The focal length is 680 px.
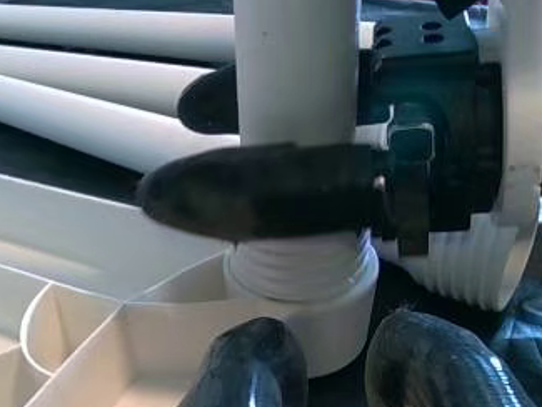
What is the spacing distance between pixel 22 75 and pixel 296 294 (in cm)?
27.3

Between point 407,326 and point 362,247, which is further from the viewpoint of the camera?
point 362,247

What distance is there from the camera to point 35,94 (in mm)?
376

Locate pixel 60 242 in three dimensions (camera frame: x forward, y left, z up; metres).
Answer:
(0.280, 0.087, -0.017)

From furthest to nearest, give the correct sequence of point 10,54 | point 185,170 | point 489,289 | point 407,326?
1. point 10,54
2. point 489,289
3. point 185,170
4. point 407,326

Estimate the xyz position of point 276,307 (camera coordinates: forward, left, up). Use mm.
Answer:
(217, -2, -34)

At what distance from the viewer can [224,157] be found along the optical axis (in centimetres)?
18.5

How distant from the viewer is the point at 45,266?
0.282 meters

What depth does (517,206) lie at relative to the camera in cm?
18.3

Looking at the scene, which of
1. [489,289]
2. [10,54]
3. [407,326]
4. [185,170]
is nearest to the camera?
[407,326]

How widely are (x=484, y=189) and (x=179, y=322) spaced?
0.104 metres

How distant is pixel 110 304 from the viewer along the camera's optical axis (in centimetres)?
21.6

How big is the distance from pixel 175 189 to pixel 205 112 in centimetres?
4.3

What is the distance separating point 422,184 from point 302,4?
5.5 cm

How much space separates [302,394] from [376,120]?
0.114 metres

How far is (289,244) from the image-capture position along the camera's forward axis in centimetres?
21.4

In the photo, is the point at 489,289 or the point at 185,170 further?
the point at 489,289

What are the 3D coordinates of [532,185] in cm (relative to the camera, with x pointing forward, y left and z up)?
(17.9, -7.0, 0.5)

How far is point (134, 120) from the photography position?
1.093ft

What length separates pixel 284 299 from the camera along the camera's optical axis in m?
0.219

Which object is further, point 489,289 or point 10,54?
point 10,54

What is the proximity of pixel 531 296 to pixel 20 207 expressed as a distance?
0.698ft

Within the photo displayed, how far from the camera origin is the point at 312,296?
218 millimetres
